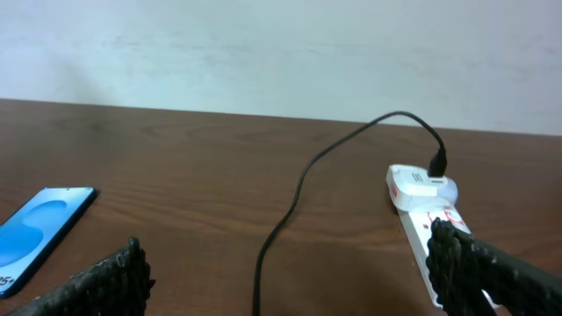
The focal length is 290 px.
Going 10 inches along the direction the fingers point: short of the phone still? Return JSON.
Answer: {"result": false}
sideways move needed to align with the phone? [inches] Return JSON. Positive means right.
Answer: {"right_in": -10.8}
